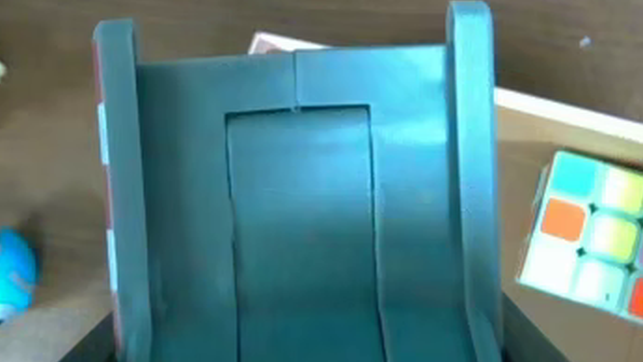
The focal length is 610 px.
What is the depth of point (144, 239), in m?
0.08
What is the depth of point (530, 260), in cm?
24.5
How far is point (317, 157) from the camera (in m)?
0.08
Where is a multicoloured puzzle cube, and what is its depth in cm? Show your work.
Location: (608, 254)
Edge pixels: (593, 305), (631, 171)
Apparent size = √((631 − 593)² + (305 − 171)²) = 139 px
True size ≈ 5.5 cm
Distance = focal length × true size / apparent size = 610 × 5.5 / 139 = 24.1 cm
